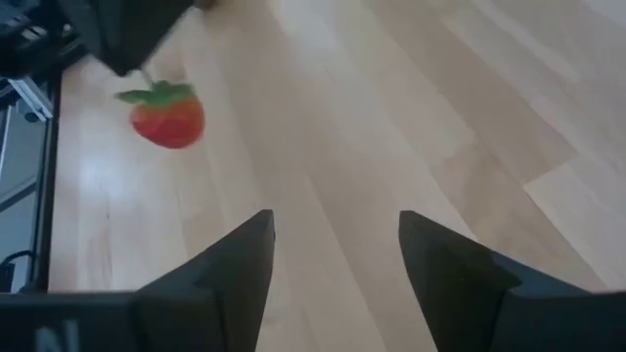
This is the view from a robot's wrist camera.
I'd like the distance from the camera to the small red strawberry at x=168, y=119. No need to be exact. 0.12 metres.
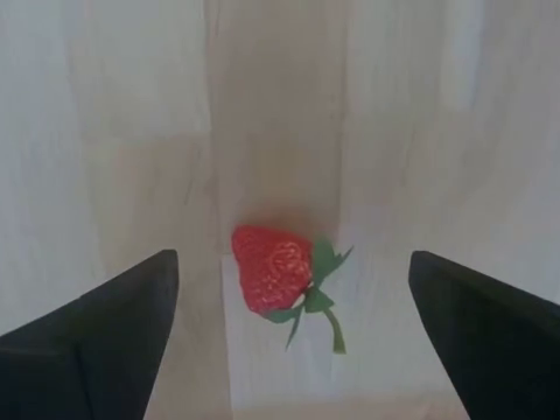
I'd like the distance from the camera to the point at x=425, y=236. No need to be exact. 0.15 metres.
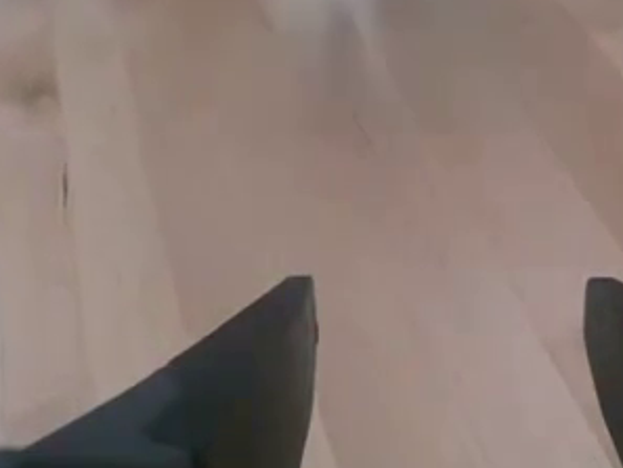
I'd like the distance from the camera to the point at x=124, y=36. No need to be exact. 0.44 metres.
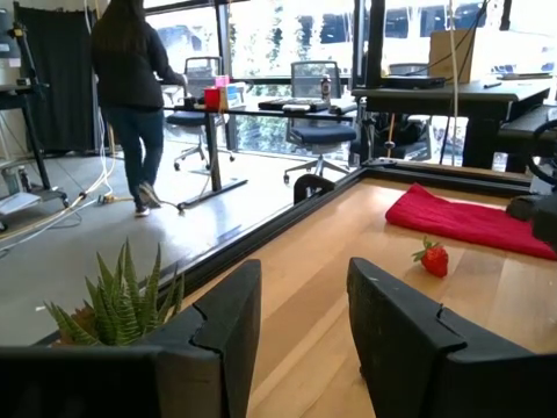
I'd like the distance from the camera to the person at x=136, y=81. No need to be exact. 2.35 metres.
